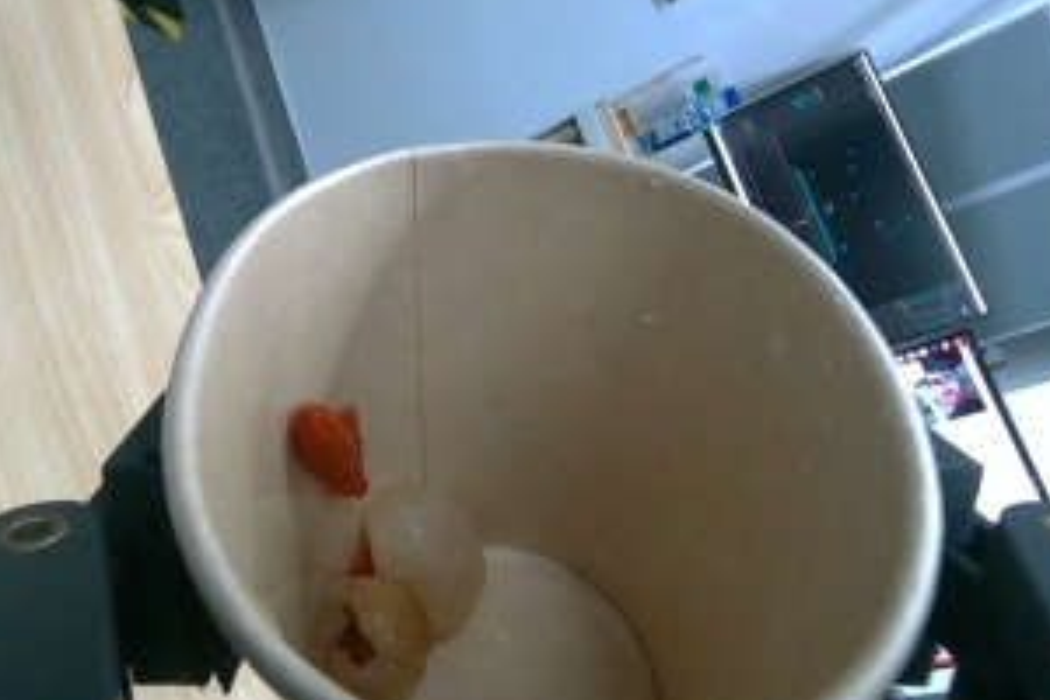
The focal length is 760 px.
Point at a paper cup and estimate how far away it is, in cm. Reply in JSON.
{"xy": [607, 362], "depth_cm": 11.6}
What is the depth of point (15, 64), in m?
0.439
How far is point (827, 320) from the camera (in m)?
0.084
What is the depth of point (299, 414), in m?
0.099
